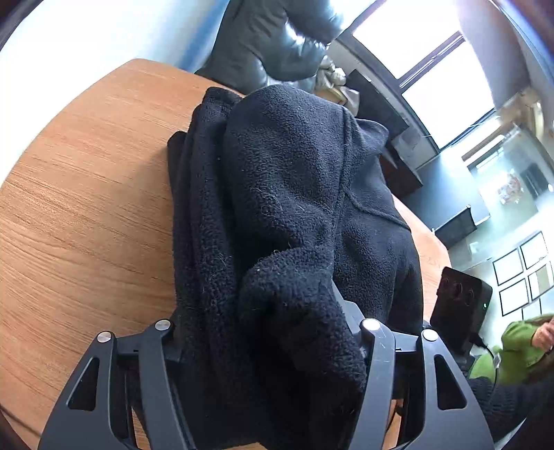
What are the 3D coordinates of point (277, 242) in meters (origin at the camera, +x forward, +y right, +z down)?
(0.097, 0.004, 0.006)

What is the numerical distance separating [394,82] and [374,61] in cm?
26.8

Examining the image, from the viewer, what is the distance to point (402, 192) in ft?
5.844

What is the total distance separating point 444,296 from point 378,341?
21.8cm

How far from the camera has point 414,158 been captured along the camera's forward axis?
70.32 inches

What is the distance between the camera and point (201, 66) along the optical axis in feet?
1.530

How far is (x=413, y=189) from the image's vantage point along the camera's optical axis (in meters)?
1.729

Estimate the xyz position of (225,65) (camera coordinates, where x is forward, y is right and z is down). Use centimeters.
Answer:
(46.6, -12.2, -46.1)

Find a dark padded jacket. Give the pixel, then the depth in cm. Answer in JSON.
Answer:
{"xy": [270, 45], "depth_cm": 48.7}

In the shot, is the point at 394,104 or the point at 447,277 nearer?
the point at 447,277

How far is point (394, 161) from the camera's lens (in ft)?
4.918

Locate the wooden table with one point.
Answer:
(87, 208)

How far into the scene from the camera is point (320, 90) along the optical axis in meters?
1.005

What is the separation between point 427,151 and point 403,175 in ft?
1.960

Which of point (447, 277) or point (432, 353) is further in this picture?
point (447, 277)

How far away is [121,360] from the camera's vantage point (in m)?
0.061

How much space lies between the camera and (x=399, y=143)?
1450 mm

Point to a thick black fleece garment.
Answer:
[294, 173]

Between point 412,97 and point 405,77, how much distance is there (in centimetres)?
21.7

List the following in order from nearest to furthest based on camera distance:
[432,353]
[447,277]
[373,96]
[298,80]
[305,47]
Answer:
[432,353] < [447,277] < [305,47] < [298,80] < [373,96]
